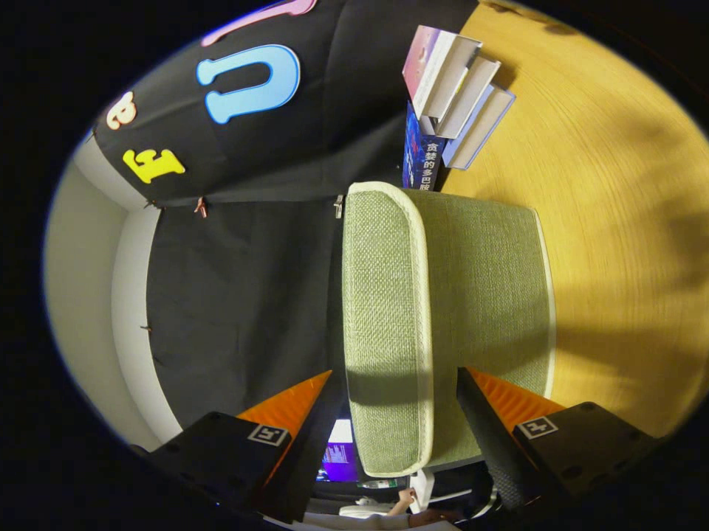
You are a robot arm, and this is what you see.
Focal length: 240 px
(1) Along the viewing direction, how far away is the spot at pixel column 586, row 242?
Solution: 12.5cm.
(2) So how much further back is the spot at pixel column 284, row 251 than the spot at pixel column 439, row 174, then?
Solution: 54.6cm.
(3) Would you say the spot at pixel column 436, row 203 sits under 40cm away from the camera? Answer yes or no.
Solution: Yes.
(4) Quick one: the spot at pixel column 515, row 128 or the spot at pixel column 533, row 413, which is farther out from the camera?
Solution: The spot at pixel column 515, row 128.
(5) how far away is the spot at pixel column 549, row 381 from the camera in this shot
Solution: 15.0cm.
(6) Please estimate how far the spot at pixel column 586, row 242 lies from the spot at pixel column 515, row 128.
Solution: 17.3cm.
